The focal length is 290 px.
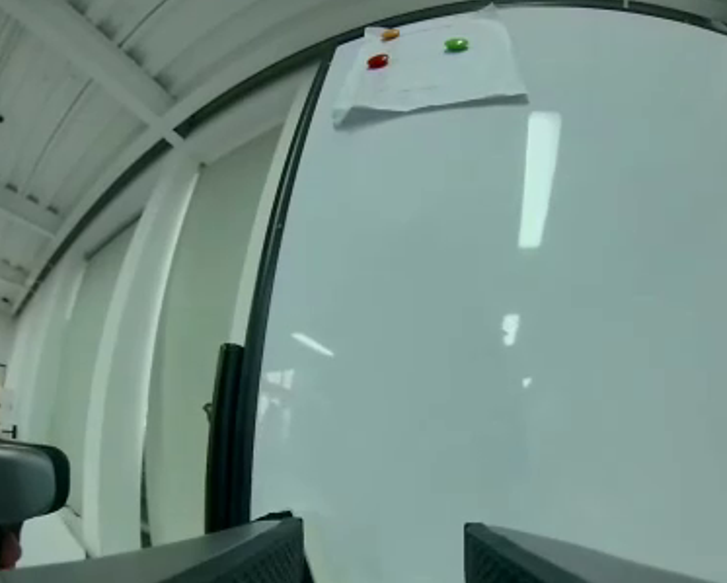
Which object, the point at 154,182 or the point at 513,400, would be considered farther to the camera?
the point at 154,182

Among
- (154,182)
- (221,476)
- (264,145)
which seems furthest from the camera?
(154,182)

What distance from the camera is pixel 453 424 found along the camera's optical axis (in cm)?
15.0

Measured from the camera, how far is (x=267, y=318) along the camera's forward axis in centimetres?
23.8

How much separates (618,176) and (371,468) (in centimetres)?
27.8

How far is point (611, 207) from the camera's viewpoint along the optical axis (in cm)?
17.4

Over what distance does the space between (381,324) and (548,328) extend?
0.11m

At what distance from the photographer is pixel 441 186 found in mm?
233

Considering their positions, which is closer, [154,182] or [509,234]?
[509,234]

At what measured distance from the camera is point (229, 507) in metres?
0.17

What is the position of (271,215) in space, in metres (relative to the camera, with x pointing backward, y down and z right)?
(-0.297, -0.078, -0.091)

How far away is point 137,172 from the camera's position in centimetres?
195.3

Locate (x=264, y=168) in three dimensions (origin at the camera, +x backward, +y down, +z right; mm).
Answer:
(-1442, -615, -483)

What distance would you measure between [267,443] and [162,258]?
1.62 meters

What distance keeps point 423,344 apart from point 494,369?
46 millimetres

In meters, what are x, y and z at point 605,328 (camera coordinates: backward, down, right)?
(-0.142, 0.014, 0.141)

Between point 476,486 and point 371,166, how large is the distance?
0.880 feet

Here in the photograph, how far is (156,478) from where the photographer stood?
3.098 ft

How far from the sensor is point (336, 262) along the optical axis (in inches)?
9.30

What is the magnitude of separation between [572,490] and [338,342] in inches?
6.77

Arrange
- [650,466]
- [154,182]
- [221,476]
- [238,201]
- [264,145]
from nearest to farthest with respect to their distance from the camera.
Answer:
[650,466] → [221,476] → [238,201] → [264,145] → [154,182]

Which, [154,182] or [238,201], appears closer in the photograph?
[238,201]

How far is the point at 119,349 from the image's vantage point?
1.11m
